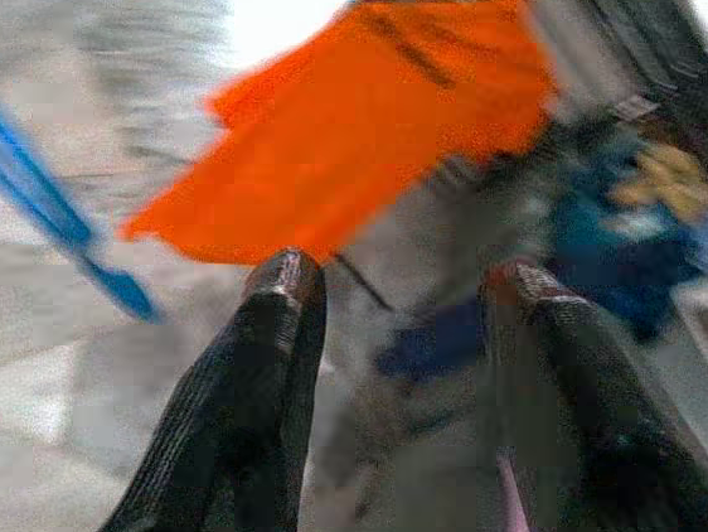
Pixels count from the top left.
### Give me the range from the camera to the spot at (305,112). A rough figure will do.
Roughly 63 centimeters

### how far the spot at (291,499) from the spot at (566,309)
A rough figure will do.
Roughly 5 centimeters

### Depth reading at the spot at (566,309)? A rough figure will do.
Roughly 7 centimeters

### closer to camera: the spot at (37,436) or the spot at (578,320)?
The spot at (578,320)

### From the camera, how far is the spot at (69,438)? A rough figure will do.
Roughly 77 centimeters

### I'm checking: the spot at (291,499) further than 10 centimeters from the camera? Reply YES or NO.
NO

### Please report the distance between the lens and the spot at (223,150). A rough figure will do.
Roughly 65 centimeters

